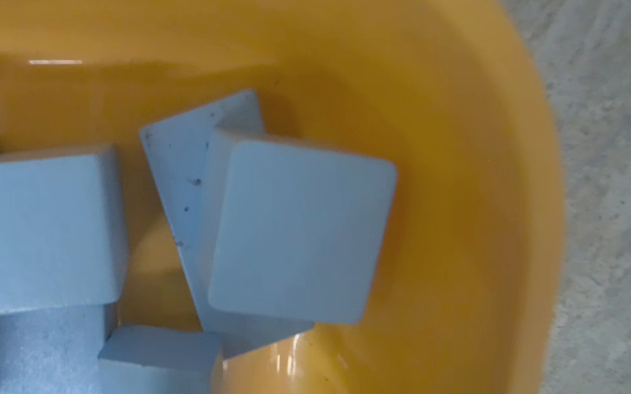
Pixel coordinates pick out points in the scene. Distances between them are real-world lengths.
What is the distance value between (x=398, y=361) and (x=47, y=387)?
84 millimetres

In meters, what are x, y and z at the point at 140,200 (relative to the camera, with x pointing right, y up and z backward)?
(-0.047, -0.001, -0.113)

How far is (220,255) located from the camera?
7.7 centimetres

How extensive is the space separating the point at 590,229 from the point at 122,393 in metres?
0.144

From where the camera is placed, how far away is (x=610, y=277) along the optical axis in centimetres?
16.8

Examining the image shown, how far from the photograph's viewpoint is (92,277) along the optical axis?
86 mm

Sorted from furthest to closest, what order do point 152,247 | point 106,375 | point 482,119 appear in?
point 152,247
point 106,375
point 482,119

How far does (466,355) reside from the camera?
0.275 feet

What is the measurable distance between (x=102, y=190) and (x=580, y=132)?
136 millimetres

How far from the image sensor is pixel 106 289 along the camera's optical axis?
0.087m

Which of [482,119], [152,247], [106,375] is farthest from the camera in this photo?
[152,247]

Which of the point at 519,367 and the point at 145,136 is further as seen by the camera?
the point at 145,136

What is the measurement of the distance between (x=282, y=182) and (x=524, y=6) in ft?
0.314

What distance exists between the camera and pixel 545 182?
70mm

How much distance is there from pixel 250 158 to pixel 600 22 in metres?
0.117

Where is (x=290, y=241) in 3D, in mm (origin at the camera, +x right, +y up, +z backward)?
(-5, -8, -81)

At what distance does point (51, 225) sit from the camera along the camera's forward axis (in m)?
0.081

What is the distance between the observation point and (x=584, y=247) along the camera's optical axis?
162mm

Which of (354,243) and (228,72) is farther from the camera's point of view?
(228,72)

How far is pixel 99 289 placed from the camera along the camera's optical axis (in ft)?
0.284

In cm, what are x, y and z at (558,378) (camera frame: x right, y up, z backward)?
(7.6, -5.6, -17.2)

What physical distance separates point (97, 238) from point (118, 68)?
44mm

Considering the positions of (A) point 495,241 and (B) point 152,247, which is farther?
(B) point 152,247
